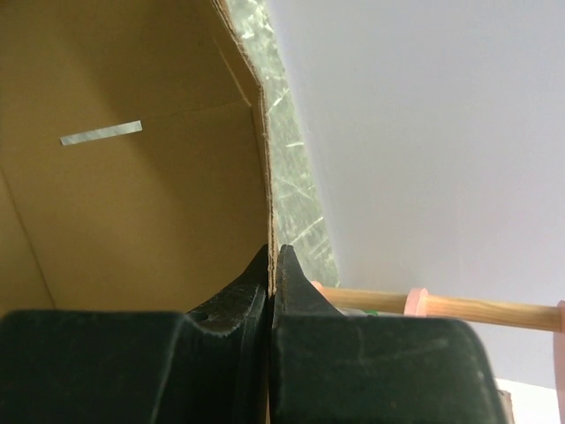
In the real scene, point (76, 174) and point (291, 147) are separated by 0.398m, point to point.
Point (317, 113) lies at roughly 0.569m from the camera.
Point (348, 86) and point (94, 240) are 0.444m apart.
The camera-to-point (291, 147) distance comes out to 0.552m.
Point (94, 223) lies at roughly 0.178m from the camera.
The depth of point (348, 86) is 0.524m.
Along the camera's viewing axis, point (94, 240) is 0.179m out.
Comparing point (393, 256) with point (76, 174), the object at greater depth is point (393, 256).
